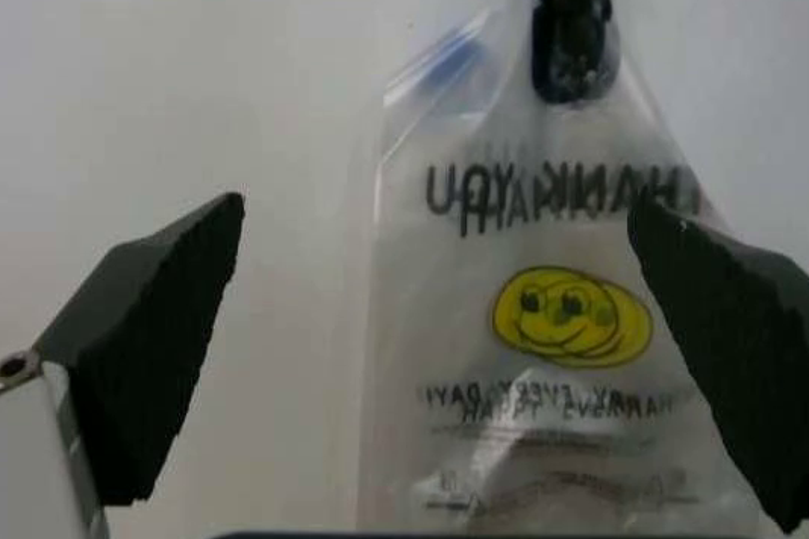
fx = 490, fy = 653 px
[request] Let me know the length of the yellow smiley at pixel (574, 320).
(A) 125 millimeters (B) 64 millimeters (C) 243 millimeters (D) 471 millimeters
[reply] A
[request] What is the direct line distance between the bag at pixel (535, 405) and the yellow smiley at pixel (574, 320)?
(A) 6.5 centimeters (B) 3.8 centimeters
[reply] A
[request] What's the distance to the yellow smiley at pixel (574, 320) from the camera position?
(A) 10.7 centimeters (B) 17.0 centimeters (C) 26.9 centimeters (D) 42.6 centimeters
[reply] D
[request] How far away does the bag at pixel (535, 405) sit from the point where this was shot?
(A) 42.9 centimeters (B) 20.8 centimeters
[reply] A
